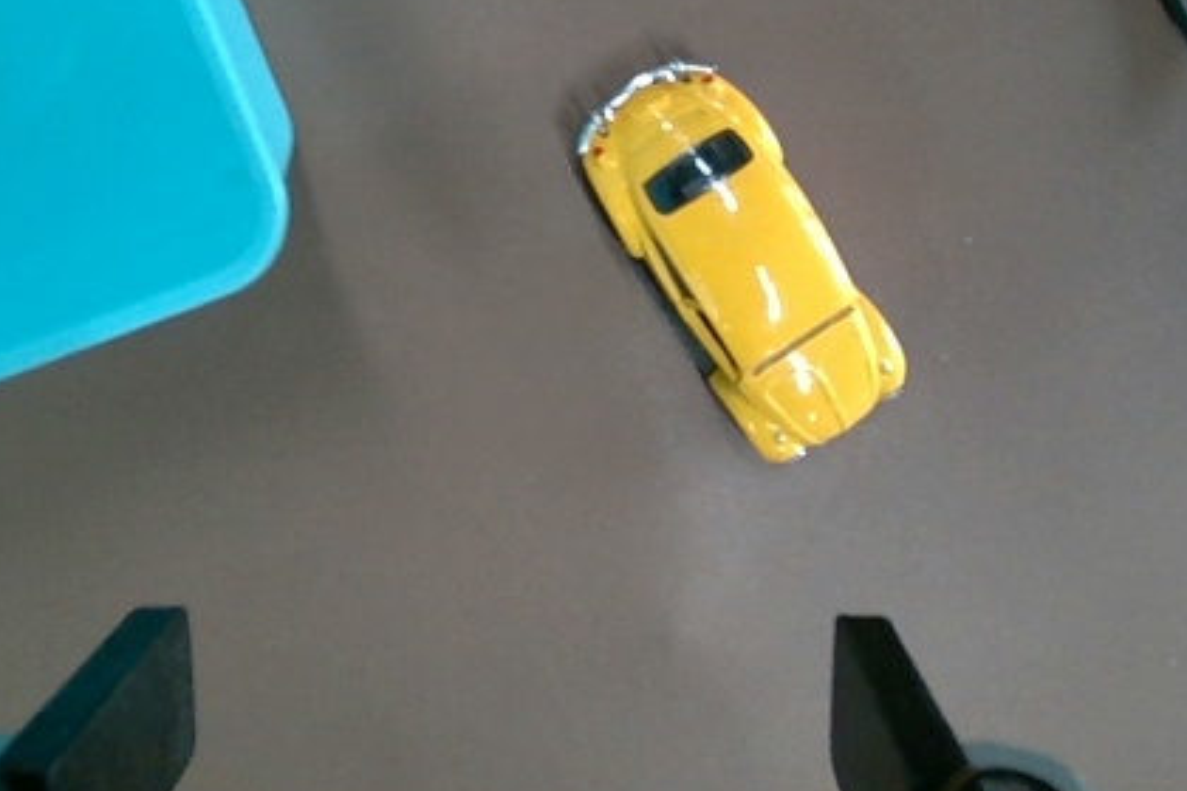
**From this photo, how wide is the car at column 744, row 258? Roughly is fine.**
4 centimetres

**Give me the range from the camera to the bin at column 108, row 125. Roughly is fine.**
26 centimetres

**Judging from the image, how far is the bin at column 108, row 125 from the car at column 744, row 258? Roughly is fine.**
16 centimetres

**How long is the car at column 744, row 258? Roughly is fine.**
11 centimetres

